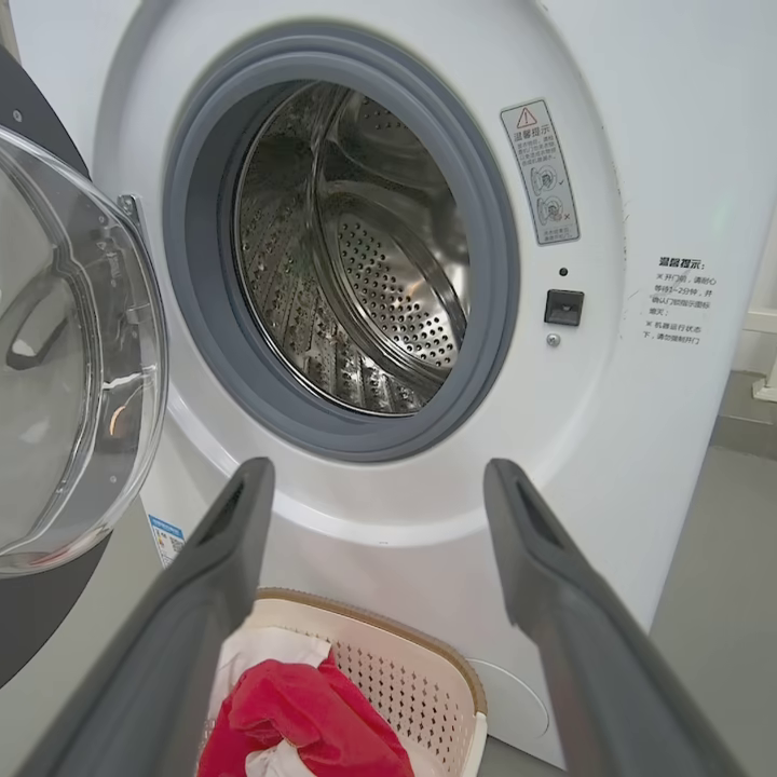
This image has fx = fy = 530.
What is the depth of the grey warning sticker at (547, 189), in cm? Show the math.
Physical size ≈ 8.5 cm
Opposite edges: (523, 105), (562, 241)
Size in the image = √((562 - 523)² + (241 - 105)²) = 141 px
Distance = focal length · physical size / size in the image = 530 · 8.5 / 141 = 32.0 cm
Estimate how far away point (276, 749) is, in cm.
45.2
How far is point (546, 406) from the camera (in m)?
0.39
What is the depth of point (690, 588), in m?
0.75
